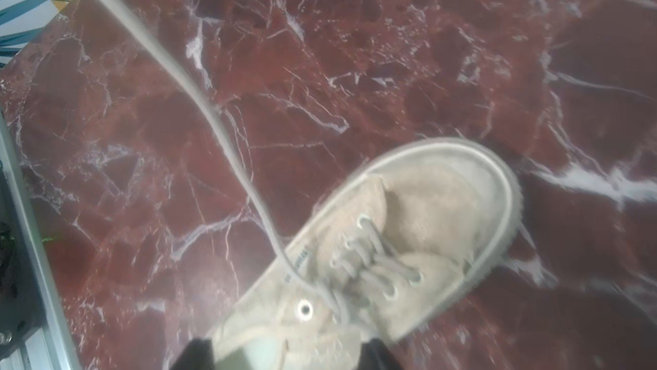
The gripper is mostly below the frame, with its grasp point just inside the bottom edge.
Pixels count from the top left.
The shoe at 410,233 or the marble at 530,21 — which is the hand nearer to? the shoe
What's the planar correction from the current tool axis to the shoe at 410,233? right by 80 mm, down by 37 mm
